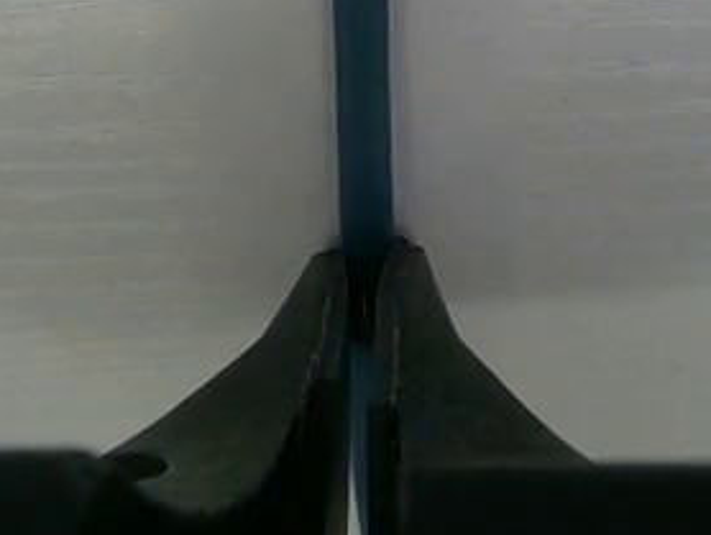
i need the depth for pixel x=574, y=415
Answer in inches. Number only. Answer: 7
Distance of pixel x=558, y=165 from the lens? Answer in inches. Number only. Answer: 6
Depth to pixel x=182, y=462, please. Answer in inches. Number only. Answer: 3
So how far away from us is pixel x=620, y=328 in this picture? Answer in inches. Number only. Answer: 6
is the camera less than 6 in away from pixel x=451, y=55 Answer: yes
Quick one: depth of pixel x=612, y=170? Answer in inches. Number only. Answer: 6
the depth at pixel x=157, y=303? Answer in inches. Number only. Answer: 6
